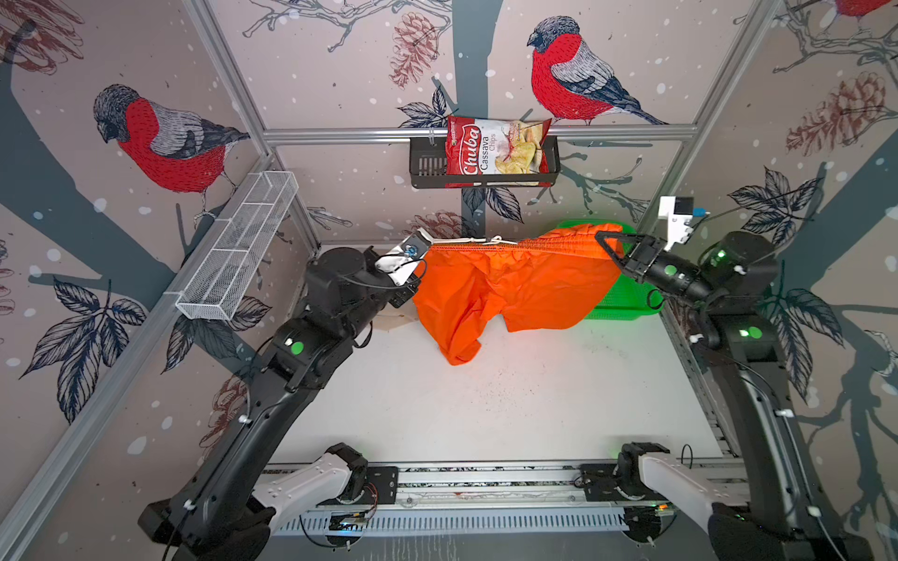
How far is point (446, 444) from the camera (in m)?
0.807
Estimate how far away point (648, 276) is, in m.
0.564
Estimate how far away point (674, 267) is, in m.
0.505
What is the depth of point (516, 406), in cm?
86.2
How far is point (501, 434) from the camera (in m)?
0.836
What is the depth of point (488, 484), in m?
0.761
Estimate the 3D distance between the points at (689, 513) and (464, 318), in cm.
56.8
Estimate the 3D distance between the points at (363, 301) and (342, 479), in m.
0.388
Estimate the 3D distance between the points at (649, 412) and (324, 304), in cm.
82.9
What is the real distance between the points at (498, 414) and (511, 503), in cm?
18.6
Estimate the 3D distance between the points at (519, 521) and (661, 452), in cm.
32.0
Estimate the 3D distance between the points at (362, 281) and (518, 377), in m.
0.624
